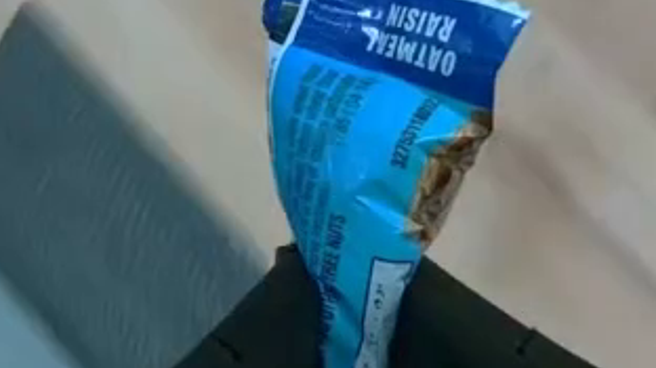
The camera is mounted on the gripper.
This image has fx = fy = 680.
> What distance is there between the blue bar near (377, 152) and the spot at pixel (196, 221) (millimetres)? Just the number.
194
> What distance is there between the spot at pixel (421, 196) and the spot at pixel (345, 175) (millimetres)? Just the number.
10
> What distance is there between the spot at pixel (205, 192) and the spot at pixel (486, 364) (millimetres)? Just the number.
211
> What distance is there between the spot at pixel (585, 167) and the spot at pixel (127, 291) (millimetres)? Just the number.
192
